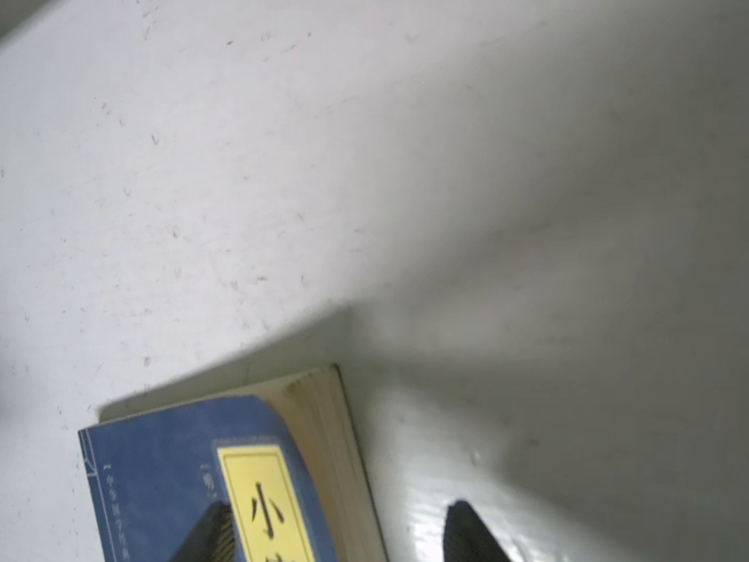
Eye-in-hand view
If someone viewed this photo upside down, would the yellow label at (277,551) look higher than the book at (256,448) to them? Yes.
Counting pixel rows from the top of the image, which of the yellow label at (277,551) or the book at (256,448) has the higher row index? The yellow label.
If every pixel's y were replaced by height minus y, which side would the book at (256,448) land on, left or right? Left.
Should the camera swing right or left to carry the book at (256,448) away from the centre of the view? Right.
